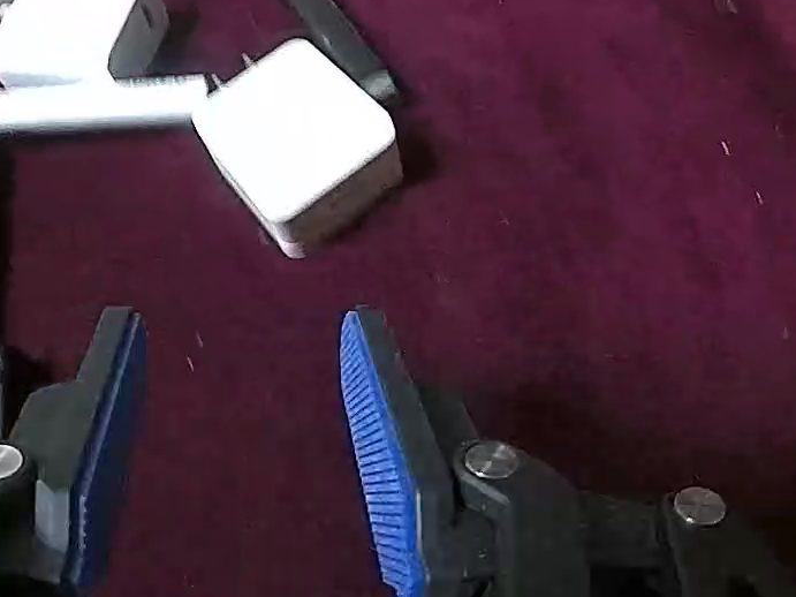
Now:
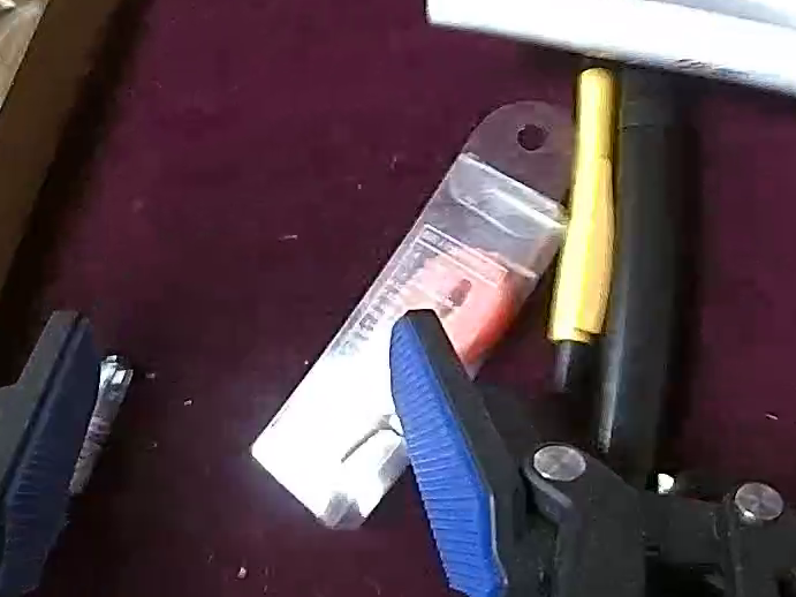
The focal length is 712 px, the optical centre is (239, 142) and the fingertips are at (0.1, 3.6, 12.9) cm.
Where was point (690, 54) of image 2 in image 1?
out of view
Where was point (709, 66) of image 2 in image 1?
[8, 125]
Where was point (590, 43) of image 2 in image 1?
out of view
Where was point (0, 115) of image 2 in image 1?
out of view
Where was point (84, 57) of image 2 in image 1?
out of view
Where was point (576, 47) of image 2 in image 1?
out of view
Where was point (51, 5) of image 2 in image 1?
out of view
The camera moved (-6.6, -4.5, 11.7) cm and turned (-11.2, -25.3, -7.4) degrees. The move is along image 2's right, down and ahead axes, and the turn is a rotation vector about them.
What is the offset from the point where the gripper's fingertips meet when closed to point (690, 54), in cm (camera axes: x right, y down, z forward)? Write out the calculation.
Match in image 1: out of view, so can't triangulate
Depth ≈ 13.1 cm
Right of the camera ≈ 9.8 cm
Down from the camera ≈ -1.9 cm
From the fingertips = (right, down, depth) - fingertips = (9.8, -1.9, 13.1) - (0.1, 3.6, 12.9) = (9.7, -5.5, 0.2) cm
Between the fingers? no
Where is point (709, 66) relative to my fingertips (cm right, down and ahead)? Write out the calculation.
Match in image 1: (8, 125)
Lens distortion: too large to triangulate
Depth ≈ 12.9 cm
Right of the camera ≈ 10.2 cm
Down from the camera ≈ -1.6 cm
From the fingertips = (right, down, depth) - fingertips = (10.2, -1.6, 12.9) - (0.1, 3.6, 12.9) = (10.1, -5.2, 0.0) cm
Between the fingers? no
